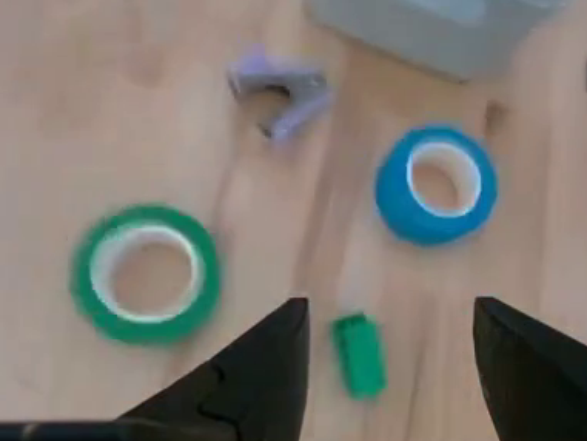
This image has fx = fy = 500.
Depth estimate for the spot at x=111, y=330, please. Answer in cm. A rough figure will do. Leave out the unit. 22
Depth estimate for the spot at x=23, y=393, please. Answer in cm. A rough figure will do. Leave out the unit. 22
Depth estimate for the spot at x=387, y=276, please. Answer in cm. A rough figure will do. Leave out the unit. 26
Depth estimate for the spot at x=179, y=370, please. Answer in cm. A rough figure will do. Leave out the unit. 23
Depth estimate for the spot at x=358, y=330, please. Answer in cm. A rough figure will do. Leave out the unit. 23
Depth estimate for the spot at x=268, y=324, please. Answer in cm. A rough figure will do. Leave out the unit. 9
